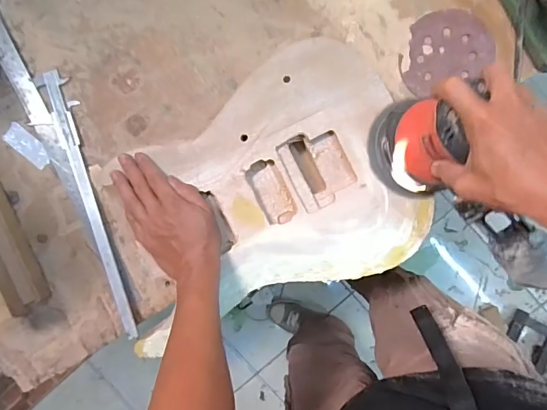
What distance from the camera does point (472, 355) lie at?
0.54m

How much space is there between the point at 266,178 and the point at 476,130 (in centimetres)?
25.8

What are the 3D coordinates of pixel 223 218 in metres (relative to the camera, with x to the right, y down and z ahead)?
(-0.066, 0.017, 0.541)

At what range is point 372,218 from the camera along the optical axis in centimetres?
52.2

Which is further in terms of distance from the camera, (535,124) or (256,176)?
(256,176)

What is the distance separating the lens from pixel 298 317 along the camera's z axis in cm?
126.1

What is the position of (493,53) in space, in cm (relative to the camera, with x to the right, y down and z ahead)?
(28.1, -19.5, 54.4)

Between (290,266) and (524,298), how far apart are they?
3.540 feet

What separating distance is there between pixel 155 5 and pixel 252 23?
136 millimetres

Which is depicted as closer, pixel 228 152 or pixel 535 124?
pixel 535 124

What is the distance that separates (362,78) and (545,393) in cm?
40.8

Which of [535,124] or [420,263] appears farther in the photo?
[420,263]

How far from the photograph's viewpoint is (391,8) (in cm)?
54.8

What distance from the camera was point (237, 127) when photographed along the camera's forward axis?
1.723ft

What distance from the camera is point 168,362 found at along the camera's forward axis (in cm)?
39.1

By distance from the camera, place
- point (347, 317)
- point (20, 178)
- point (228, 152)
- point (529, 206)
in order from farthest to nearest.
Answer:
point (347, 317) → point (20, 178) → point (228, 152) → point (529, 206)

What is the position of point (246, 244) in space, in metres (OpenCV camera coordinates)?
(-0.036, 0.050, 0.532)

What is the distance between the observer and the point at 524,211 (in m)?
0.35

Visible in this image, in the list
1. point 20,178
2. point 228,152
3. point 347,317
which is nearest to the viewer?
point 228,152

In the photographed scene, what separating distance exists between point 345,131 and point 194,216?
0.21 m

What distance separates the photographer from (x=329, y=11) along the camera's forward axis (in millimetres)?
550

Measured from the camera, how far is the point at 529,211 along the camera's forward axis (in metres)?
0.35

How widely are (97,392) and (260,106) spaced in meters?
1.29
